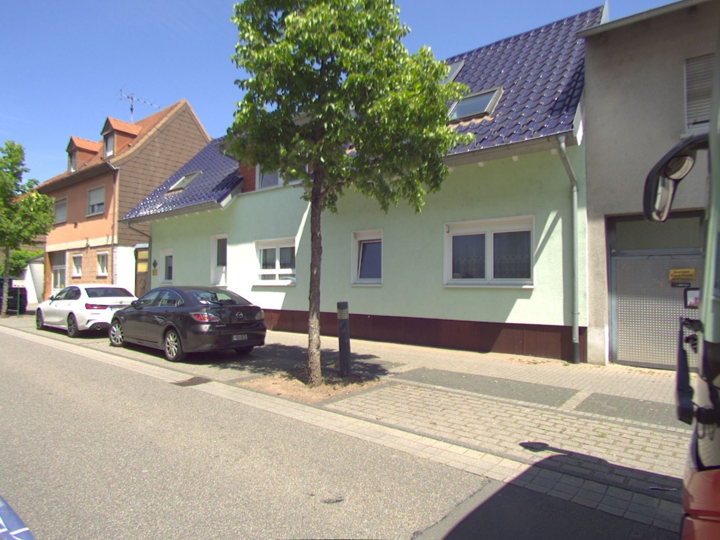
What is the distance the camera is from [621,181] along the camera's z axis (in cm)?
839

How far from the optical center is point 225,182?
15616 mm

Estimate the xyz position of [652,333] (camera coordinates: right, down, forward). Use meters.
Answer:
(5.25, 1.11, 8.35)

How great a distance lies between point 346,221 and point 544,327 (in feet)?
18.4

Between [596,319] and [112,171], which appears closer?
[596,319]

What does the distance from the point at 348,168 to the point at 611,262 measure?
5.55m

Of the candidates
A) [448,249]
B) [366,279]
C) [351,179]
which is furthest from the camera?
[366,279]

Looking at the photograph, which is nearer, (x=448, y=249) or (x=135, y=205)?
(x=448, y=249)

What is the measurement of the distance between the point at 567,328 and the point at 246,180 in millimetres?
10868

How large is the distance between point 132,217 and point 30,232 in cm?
445

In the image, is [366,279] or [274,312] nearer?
[366,279]

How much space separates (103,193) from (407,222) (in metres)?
17.8

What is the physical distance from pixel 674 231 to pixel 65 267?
27.6m

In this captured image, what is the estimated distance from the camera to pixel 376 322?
11.5m

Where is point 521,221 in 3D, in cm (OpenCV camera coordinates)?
(336, -99, 952)

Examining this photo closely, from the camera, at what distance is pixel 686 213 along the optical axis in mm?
8077

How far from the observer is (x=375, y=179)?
27.1 feet

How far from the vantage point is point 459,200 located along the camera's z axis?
33.6ft

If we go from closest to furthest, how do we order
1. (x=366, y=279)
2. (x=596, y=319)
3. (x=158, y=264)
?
(x=596, y=319)
(x=366, y=279)
(x=158, y=264)

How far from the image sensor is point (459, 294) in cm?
1015

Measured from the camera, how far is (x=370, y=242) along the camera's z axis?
39.5ft

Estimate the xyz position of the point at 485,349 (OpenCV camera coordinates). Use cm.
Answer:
(268, 166, 975)

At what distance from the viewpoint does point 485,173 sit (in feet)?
32.3
